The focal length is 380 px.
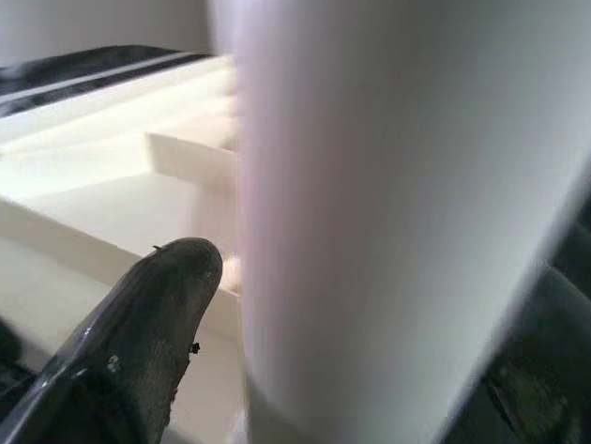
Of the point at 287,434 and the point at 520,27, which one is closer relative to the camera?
the point at 520,27

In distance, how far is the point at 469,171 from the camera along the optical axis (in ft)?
0.142

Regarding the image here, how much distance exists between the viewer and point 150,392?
6.3 cm

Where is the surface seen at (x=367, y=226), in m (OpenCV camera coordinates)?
(0.009, 0.001, 0.047)

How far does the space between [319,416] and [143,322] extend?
1.31 inches

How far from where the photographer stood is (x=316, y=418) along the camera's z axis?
0.062 meters

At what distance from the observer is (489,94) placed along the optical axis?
0.040 m

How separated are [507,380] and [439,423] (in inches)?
0.54

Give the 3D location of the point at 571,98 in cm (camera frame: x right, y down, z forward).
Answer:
(3.2, -1.4, 4.3)

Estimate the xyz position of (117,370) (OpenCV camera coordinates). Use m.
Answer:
(-0.028, 0.023, 0.059)

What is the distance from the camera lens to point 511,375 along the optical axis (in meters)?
0.063

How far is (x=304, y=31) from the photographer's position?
0.129 ft

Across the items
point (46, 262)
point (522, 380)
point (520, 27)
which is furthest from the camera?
point (46, 262)

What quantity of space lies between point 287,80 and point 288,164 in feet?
0.033

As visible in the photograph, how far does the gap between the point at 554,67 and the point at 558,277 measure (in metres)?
0.040

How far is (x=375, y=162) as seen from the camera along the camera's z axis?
1.71 inches

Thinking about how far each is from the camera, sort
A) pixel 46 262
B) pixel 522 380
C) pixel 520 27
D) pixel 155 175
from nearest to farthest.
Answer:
pixel 520 27 < pixel 522 380 < pixel 46 262 < pixel 155 175

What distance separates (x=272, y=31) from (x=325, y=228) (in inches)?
0.95

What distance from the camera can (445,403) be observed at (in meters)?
0.063

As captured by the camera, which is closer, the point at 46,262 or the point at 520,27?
the point at 520,27

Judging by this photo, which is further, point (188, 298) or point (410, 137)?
point (188, 298)

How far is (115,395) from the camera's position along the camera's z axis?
5.9 centimetres
